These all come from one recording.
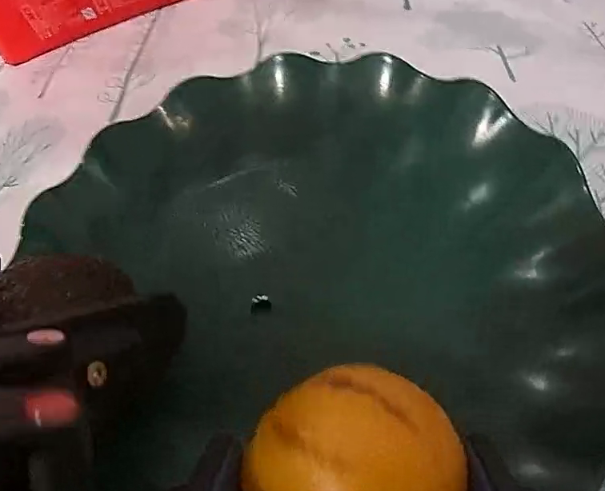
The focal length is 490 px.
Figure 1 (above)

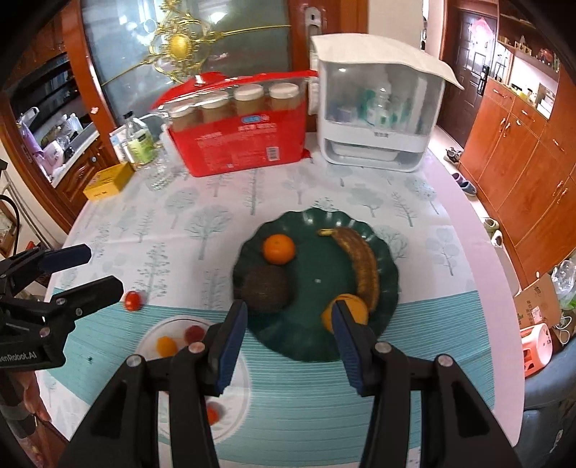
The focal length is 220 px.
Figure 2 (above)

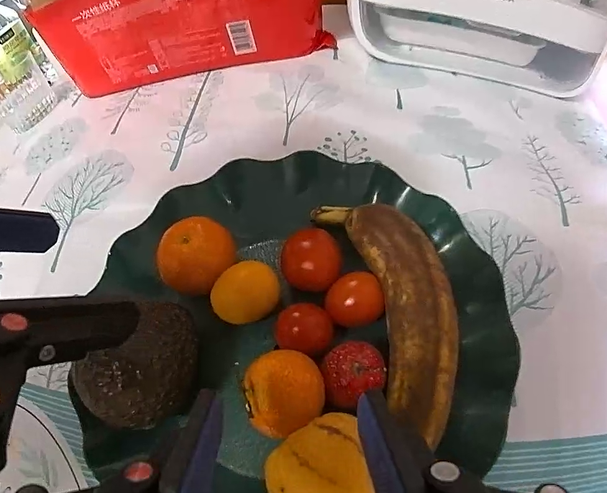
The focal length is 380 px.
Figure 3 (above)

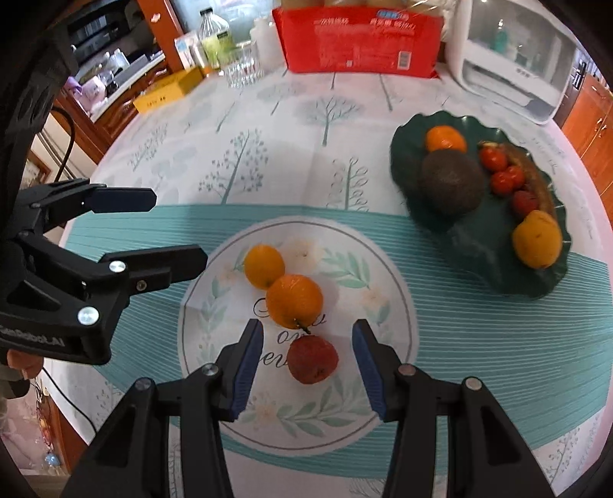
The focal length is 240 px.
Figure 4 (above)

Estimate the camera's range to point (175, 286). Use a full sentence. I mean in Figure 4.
The estimated depth of point (175, 286) from the camera is 20.5 centimeters.
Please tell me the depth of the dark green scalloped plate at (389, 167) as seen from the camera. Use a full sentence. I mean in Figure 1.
Measured from the camera, the dark green scalloped plate at (389, 167) is 18.9 centimeters away.
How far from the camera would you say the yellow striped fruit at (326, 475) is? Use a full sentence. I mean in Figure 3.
From where the picture was taken, the yellow striped fruit at (326, 475) is about 11.7 centimeters away.
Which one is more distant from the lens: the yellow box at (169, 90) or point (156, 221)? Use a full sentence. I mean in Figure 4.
Between the yellow box at (169, 90) and point (156, 221), the greater distance from the camera belongs to the yellow box at (169, 90).
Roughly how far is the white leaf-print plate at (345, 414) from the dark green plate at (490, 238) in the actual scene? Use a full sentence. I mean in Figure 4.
The distance of the white leaf-print plate at (345, 414) from the dark green plate at (490, 238) is about 20.2 centimeters.
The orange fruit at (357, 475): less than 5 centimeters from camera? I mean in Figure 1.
No
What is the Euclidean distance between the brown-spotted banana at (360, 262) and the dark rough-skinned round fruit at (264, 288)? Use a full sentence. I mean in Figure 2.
The distance of the brown-spotted banana at (360, 262) from the dark rough-skinned round fruit at (264, 288) is about 13.7 centimeters.
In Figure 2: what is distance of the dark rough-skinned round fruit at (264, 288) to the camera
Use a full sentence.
The z-distance from the camera to the dark rough-skinned round fruit at (264, 288) is 26.3 centimeters.
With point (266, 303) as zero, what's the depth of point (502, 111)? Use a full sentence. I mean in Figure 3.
How much farther point (502, 111) is than point (266, 303) from the camera: 10.7 centimeters.
